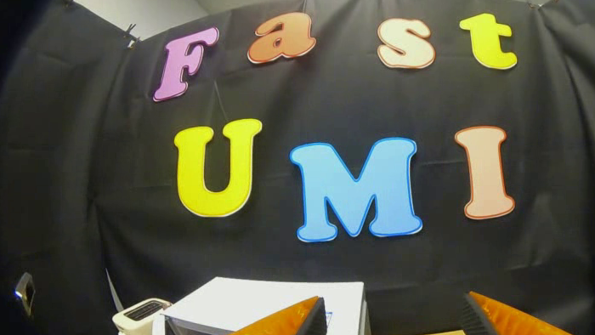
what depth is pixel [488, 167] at 62 cm
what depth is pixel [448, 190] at 65 cm
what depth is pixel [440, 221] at 64 cm
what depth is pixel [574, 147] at 49 cm
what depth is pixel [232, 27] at 85 cm
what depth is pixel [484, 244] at 60 cm
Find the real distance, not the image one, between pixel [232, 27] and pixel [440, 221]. 100 cm
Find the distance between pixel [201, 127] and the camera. 80 cm
